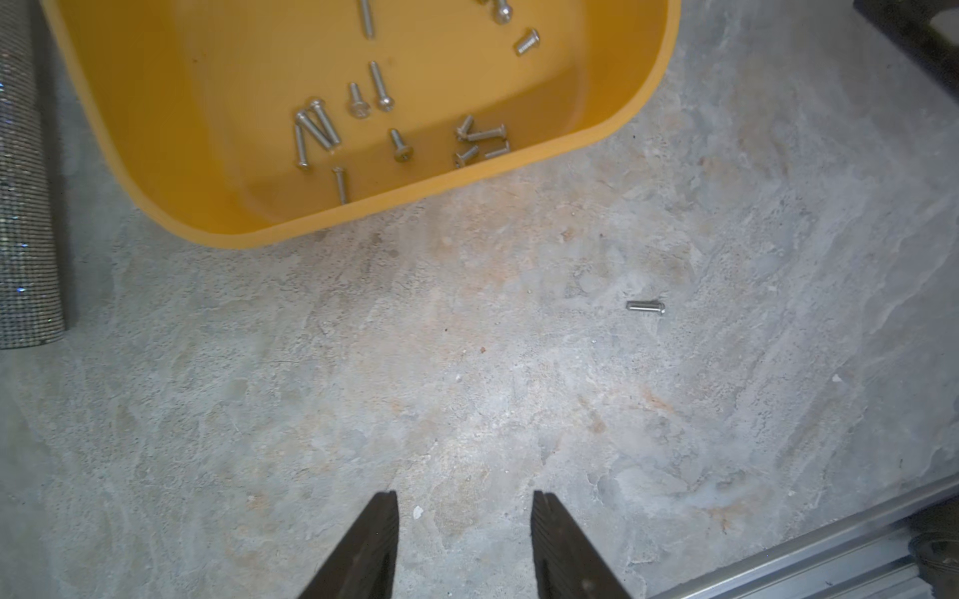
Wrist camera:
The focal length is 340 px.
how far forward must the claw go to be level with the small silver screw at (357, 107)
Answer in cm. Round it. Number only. 15
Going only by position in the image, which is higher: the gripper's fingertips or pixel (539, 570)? the gripper's fingertips
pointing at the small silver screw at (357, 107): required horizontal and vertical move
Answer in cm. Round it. 6 to the left; 10 up
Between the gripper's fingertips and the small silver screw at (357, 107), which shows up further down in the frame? the gripper's fingertips
